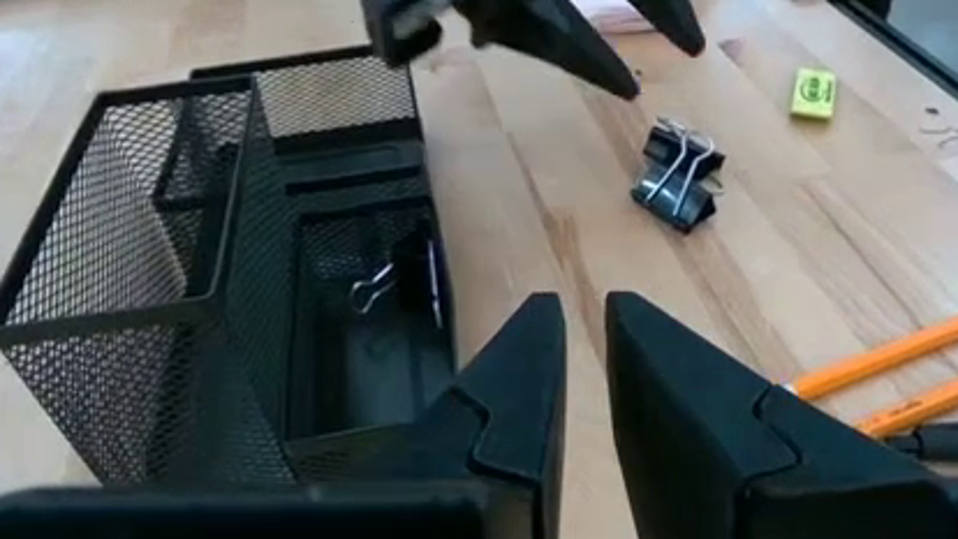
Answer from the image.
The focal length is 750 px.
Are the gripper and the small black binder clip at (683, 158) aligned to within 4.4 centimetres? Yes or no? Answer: no
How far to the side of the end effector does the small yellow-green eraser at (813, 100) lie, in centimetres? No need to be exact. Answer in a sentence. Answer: For the fingers to line up with the small yellow-green eraser at (813, 100), the hand should shift 15 centimetres to the right.
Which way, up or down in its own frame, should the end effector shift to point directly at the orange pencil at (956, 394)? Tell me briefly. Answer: The gripper should go down.
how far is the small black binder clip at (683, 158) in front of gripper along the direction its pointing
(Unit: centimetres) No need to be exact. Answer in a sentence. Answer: The axial distance from the jaws to the small black binder clip at (683, 158) is 23 centimetres.
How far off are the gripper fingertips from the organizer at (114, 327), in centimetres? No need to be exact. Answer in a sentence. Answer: Right now, the organizer at (114, 327) is 13 centimetres from the gripper tips.
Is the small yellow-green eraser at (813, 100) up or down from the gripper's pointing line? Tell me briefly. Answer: The gripper should go down.
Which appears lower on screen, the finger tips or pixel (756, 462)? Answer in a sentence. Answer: Pixel (756, 462) is lower in the frame.
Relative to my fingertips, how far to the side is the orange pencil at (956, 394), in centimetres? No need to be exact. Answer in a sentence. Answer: The horizontal offset in the image from the tool tip to the orange pencil at (956, 394) is 14 centimetres to the right.
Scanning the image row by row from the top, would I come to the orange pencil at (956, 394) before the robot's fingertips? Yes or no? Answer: No.
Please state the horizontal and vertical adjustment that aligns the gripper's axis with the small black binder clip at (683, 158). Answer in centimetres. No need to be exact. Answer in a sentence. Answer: It's 7 centimetres to the right and 5 centimetres down in the gripper's frame.
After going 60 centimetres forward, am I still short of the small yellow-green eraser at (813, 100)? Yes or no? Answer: no
